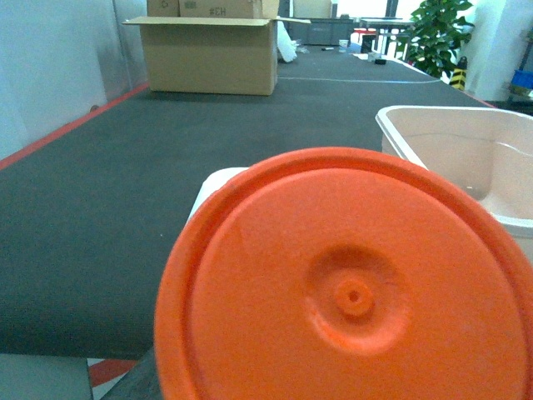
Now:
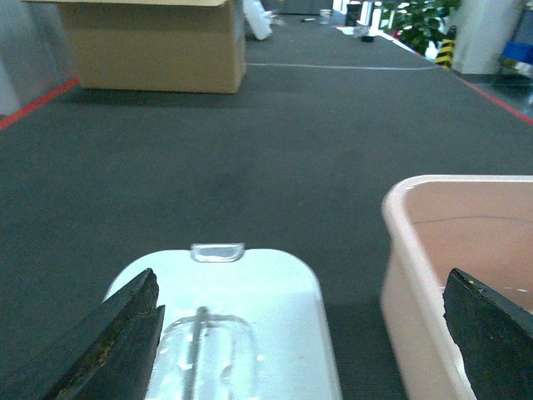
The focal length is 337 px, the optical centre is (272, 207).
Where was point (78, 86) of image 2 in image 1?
[146, 90]
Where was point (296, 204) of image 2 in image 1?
hidden
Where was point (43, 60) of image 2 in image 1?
[123, 69]
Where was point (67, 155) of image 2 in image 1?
[152, 127]
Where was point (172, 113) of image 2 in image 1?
[223, 106]
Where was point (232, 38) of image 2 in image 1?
[271, 52]
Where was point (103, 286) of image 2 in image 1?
[197, 185]
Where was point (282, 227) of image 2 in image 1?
hidden
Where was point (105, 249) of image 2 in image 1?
[193, 170]
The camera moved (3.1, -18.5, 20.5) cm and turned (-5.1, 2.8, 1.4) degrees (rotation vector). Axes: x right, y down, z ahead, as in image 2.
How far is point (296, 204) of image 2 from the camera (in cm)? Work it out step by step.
Same point in image 1: hidden, so can't triangulate
Estimated depth ≈ 53.8 cm
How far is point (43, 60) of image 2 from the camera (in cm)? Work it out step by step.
Same point in image 1: (123, 69)
Lens distortion: small
Corrected for the turn = (123, 69) rotated by (5.1, -2.8, -1.4) degrees = (92, 33)
Parallax in x = 92 - 43 = 49 px
Pixels from centre = 92 - 272 = -180 px
Depth = (focal length * move right - pixels from centre * move ahead) / parallax = (337 * 3.1 - (-180) * 20.5) / 49 = (1044.7 - (-3690)) / 49 = 4734.7 / 49 = 96.6 cm
